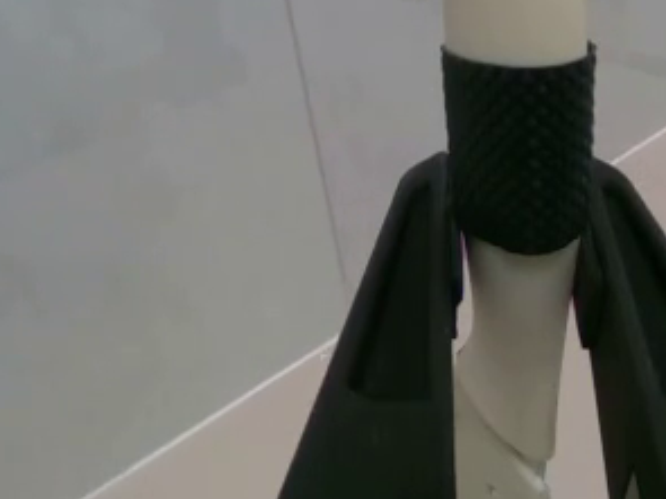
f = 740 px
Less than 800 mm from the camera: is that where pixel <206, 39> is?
Yes.
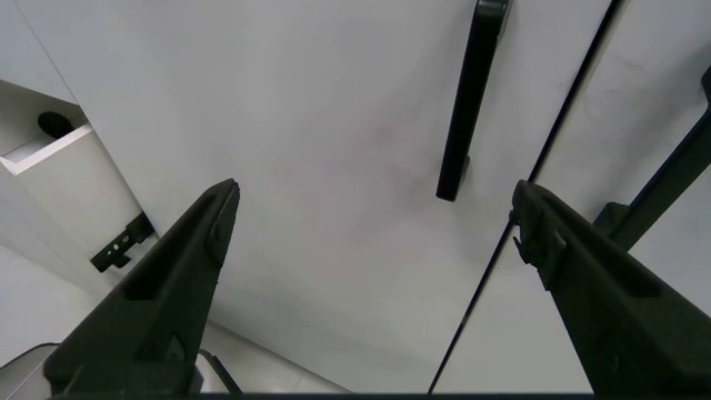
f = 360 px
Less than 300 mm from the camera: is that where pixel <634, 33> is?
Yes.
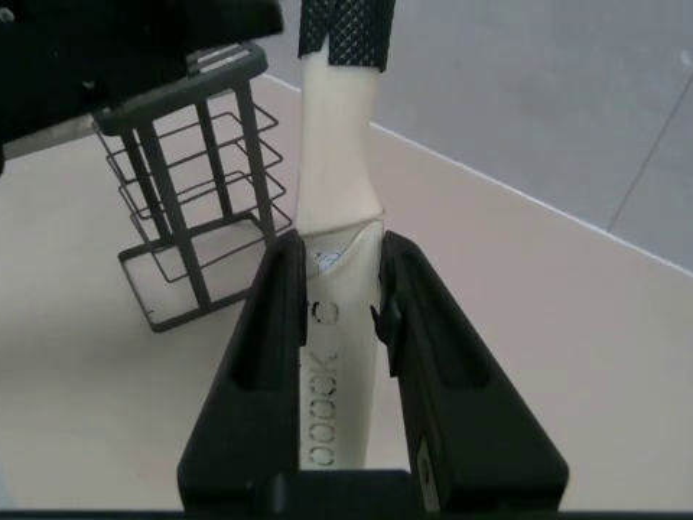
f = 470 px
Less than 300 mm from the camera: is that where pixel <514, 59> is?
No.
